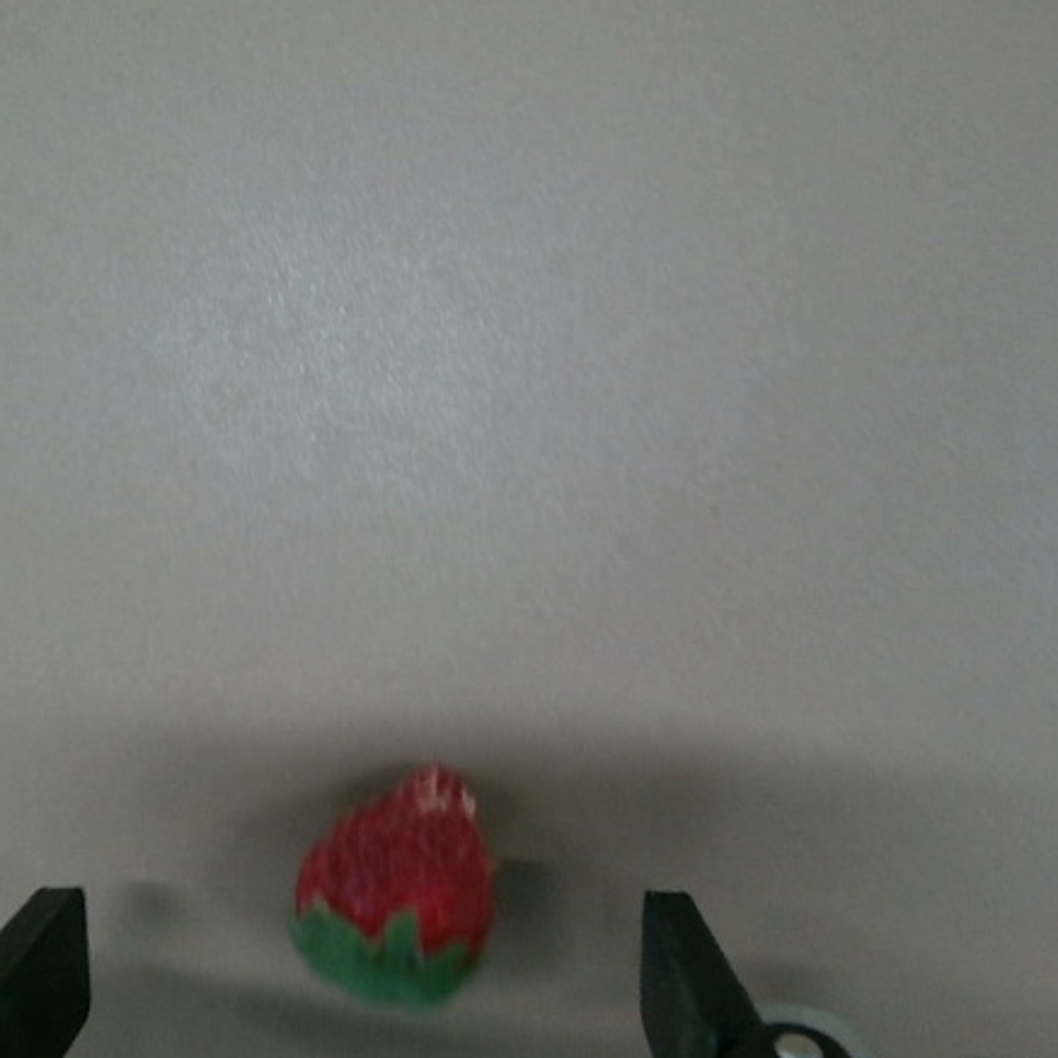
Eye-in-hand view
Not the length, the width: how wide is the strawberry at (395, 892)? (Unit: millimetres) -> about 31mm
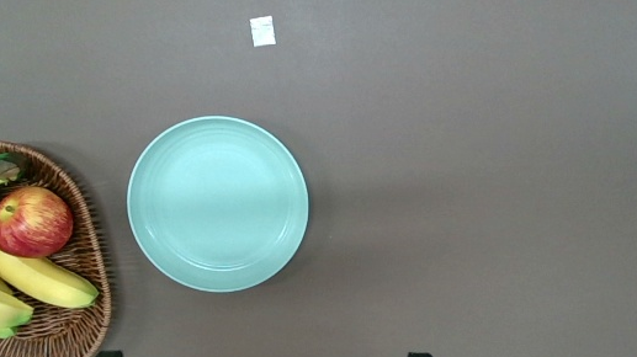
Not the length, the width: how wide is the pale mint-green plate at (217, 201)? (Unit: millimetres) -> about 198mm
